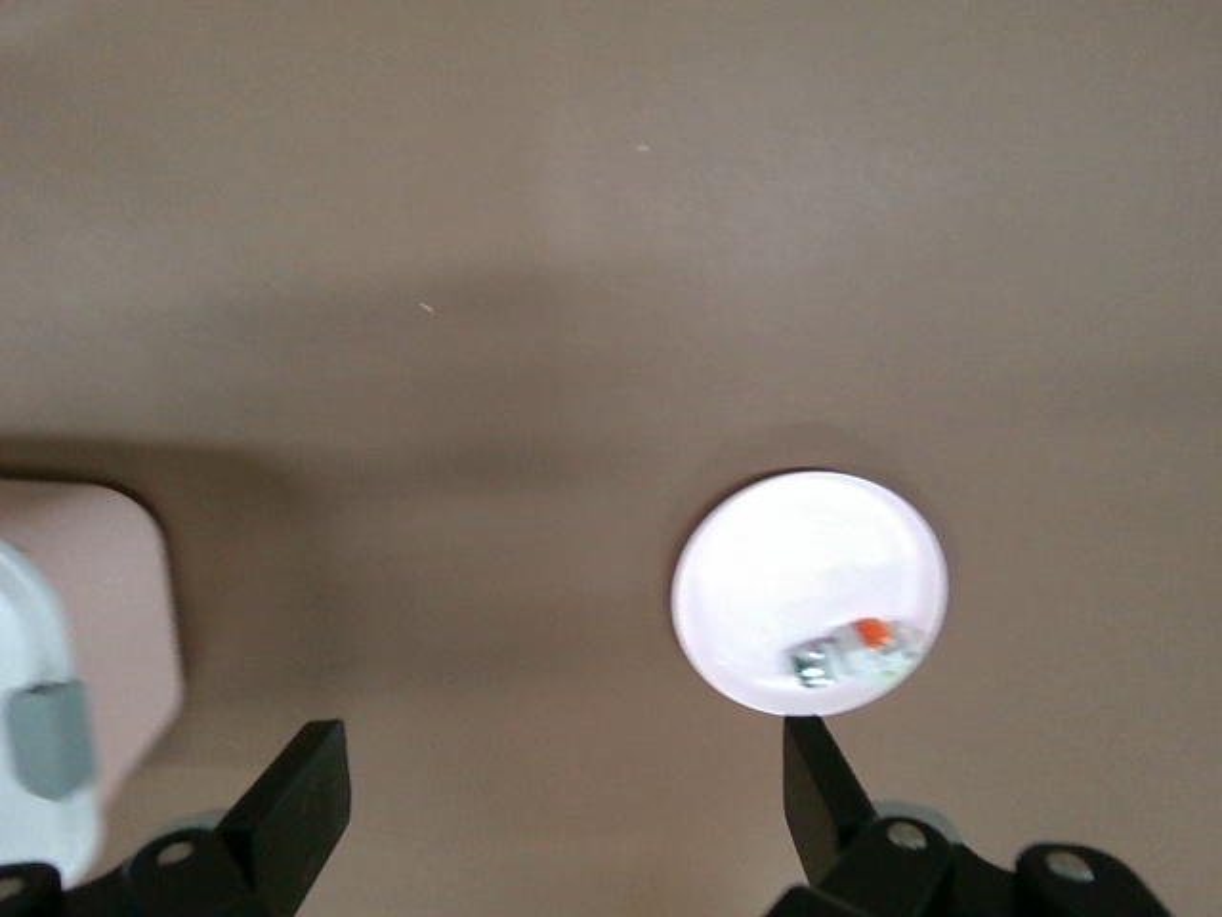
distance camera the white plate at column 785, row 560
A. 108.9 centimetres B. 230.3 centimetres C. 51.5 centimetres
C
